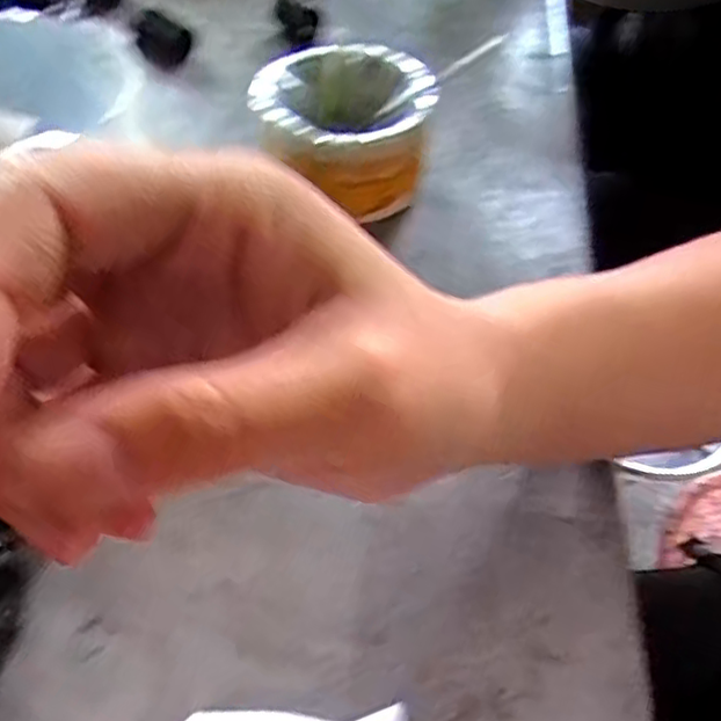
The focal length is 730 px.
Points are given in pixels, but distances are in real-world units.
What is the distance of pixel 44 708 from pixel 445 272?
246 millimetres

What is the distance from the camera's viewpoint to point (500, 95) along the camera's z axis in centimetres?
43.8

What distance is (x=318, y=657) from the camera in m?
0.240

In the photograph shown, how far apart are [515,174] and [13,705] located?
1.077 feet

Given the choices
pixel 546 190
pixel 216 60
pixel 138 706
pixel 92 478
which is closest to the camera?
pixel 92 478

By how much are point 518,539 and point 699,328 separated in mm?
97

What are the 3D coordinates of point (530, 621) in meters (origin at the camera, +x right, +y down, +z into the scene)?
(0.058, 0.089, 0.248)

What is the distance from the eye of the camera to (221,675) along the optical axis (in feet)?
0.775

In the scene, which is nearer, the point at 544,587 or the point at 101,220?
the point at 101,220

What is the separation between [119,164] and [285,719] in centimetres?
17.5

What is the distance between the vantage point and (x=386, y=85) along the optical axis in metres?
0.379

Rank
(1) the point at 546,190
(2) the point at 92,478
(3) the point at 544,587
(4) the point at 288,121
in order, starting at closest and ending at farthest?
(2) the point at 92,478, (3) the point at 544,587, (4) the point at 288,121, (1) the point at 546,190

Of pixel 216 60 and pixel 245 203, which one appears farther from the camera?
pixel 216 60

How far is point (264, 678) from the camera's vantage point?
236mm

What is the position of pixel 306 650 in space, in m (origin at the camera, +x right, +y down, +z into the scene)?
(-0.018, 0.096, 0.241)

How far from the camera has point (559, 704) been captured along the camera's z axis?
0.232 metres

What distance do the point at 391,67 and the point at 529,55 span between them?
14.3 cm

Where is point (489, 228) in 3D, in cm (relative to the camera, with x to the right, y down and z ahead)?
(6.6, -6.7, 37.0)

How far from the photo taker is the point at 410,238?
14.22 inches

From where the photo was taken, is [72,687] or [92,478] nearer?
[92,478]

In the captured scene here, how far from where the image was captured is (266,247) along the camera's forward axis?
13.5 cm

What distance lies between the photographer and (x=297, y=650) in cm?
24.1

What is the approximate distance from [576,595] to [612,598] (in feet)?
0.041
